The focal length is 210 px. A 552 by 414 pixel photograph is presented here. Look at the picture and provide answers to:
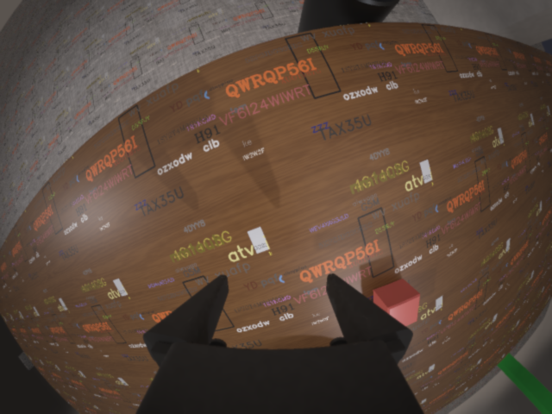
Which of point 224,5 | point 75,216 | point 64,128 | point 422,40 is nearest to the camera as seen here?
point 422,40

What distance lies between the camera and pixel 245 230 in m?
0.157

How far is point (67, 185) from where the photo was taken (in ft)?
0.479

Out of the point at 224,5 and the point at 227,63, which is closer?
the point at 227,63

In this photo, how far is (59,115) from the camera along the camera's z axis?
0.742 meters

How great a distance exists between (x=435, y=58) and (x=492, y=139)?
115 mm

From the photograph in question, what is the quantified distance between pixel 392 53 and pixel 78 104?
1.431 metres

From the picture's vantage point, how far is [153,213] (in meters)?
0.153

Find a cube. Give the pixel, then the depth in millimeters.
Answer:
(398, 301), 140 millimeters

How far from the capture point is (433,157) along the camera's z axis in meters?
0.150

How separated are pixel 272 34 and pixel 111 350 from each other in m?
1.127

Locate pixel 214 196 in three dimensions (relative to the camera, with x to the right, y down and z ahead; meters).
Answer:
(-0.045, -0.008, 0.152)

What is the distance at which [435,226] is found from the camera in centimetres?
16.1

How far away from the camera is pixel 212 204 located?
6.04 inches

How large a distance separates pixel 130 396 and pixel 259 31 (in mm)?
1246

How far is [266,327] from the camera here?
0.567 ft

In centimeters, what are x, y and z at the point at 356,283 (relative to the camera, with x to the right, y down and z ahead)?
(6.9, 6.5, 16.7)

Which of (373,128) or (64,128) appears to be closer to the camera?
(373,128)
